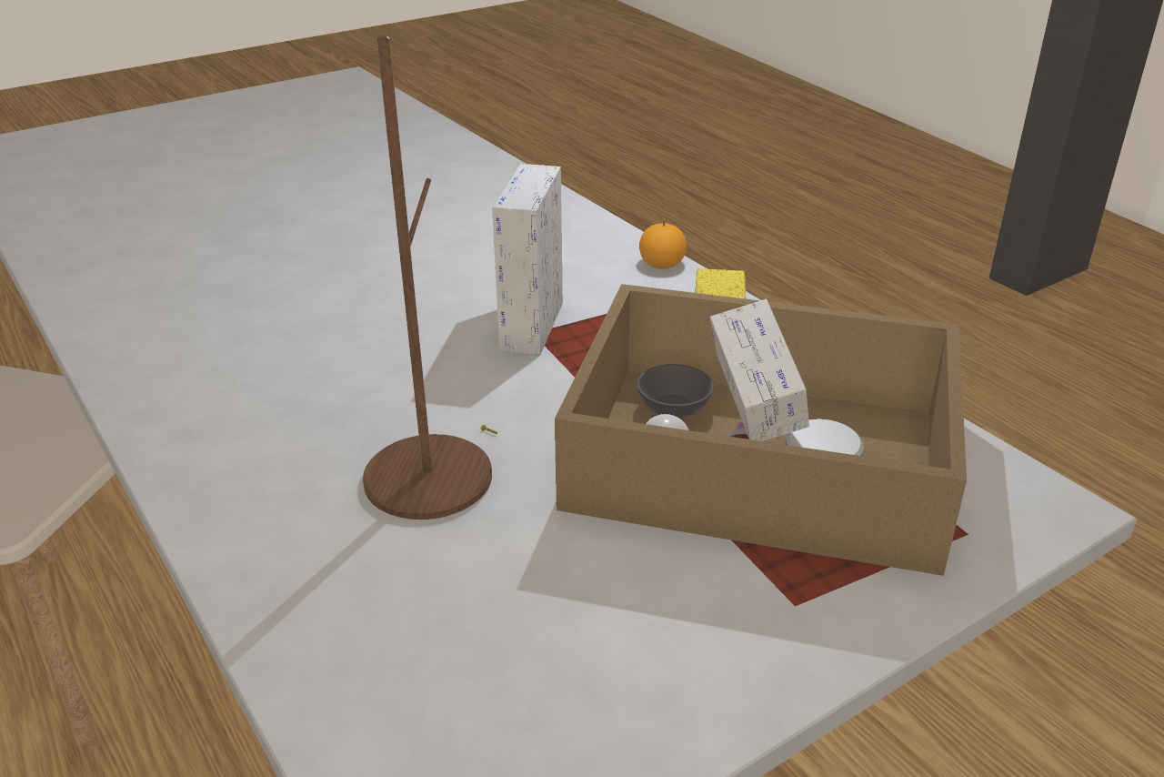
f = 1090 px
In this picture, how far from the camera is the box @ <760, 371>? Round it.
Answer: 1.1 metres
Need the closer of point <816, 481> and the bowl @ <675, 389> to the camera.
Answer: point <816, 481>
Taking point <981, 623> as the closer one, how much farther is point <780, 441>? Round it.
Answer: 0.2 metres
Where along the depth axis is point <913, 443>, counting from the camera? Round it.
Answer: 1.3 metres
